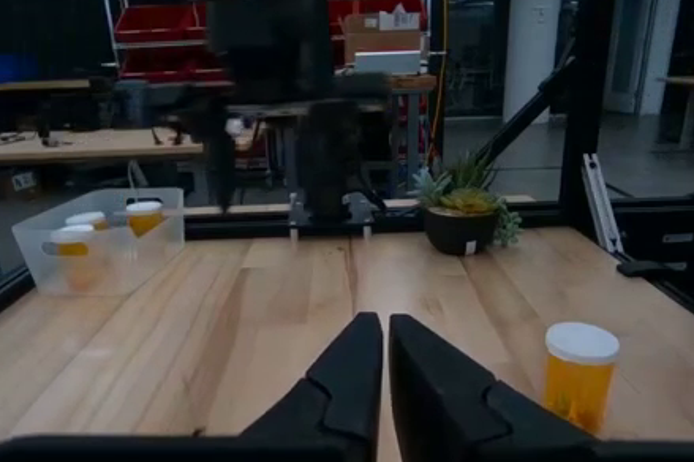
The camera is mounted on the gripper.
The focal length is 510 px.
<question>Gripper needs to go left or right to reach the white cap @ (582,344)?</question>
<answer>Right.</answer>
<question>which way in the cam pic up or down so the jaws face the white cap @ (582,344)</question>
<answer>Down.</answer>
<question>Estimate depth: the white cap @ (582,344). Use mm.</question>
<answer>337 millimetres.</answer>
